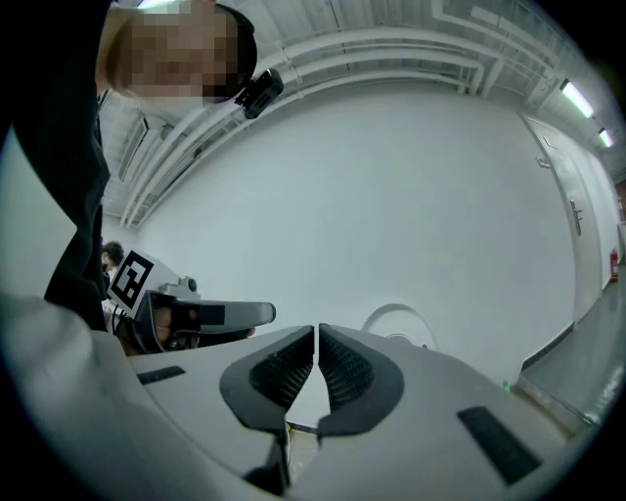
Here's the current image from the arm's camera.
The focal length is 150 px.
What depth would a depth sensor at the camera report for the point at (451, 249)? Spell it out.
sixty-one centimetres

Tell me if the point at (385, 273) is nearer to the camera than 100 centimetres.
yes

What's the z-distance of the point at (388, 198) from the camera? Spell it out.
seventy-four centimetres

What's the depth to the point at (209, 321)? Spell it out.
ten centimetres

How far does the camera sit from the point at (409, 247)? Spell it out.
sixty-seven centimetres

